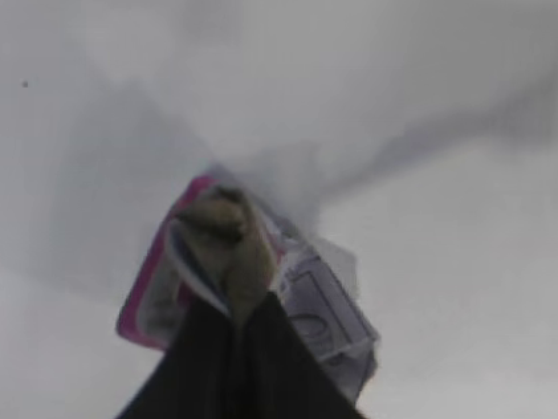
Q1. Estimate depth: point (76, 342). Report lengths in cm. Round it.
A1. Approximately 13 centimetres.

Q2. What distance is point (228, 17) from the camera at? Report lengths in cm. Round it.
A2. Maybe 11 centimetres.

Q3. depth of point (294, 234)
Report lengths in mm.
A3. About 130 millimetres.

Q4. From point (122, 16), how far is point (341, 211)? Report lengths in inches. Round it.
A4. Approximately 2 inches.

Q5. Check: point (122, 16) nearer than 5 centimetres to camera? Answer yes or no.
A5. No

